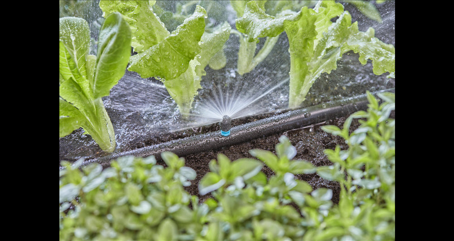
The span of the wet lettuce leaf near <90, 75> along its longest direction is 6.3 inches.
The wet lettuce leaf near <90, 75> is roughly 3.2 inches across.
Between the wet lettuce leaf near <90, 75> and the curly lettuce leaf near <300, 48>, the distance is 12.7 inches.
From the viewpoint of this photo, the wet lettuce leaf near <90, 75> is 24.9 inches away.
